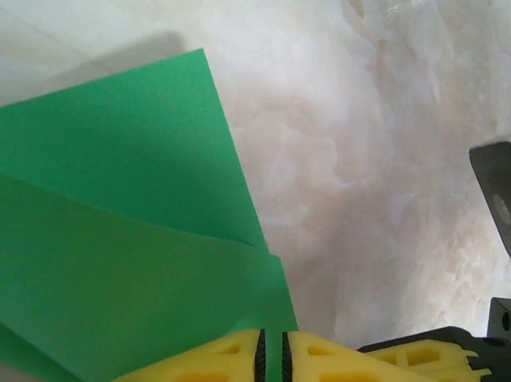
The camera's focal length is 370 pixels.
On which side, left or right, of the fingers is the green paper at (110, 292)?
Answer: left
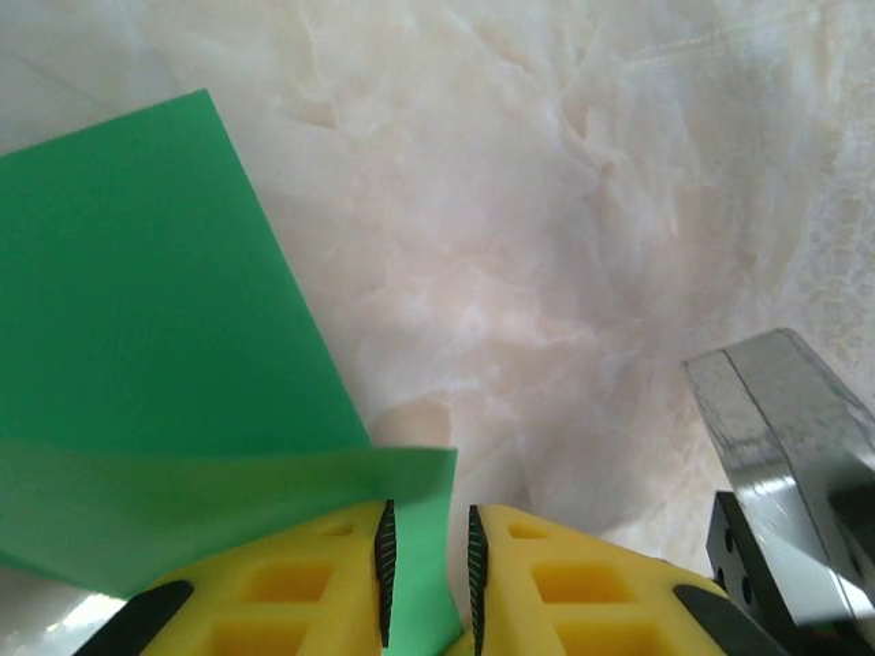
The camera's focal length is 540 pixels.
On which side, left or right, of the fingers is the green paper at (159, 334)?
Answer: left
